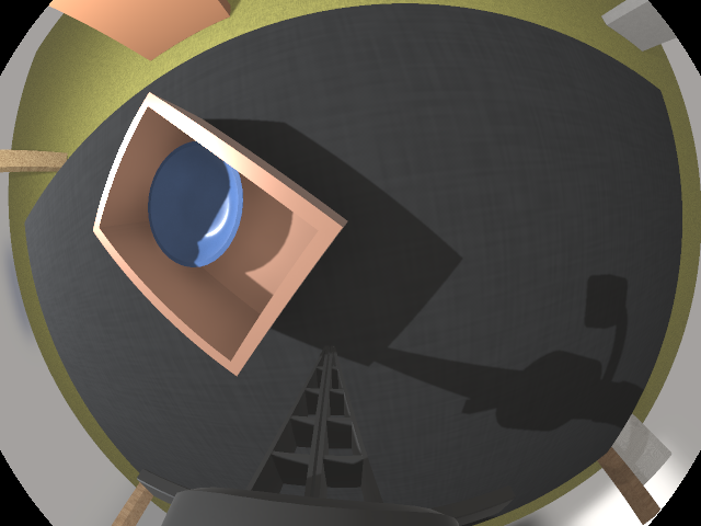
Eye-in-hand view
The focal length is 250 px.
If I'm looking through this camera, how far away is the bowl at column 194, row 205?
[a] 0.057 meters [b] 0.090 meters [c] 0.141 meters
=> [c]
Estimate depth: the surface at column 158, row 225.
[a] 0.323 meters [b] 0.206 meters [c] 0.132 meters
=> [c]
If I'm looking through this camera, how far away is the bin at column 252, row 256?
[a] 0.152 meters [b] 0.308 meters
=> [a]
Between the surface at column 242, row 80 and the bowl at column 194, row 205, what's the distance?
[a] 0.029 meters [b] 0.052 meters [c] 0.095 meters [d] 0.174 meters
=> [c]
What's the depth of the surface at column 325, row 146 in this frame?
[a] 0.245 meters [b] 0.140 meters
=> [b]
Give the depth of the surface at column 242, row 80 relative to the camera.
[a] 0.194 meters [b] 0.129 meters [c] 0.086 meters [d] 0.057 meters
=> [b]
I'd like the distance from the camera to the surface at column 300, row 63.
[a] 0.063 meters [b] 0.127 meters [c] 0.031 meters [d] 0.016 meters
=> [b]
